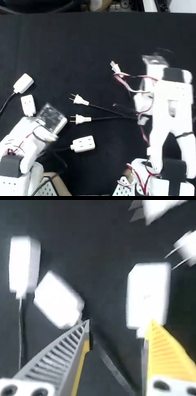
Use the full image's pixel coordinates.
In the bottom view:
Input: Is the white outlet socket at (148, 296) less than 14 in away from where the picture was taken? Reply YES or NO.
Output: YES
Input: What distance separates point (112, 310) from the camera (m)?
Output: I'd estimate 0.179 m.
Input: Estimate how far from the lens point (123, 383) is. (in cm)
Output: Depth: 17.0 cm.
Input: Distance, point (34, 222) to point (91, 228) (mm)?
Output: 78 mm or so.
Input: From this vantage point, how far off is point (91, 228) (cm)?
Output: The camera is 19.4 cm from point (91, 228).
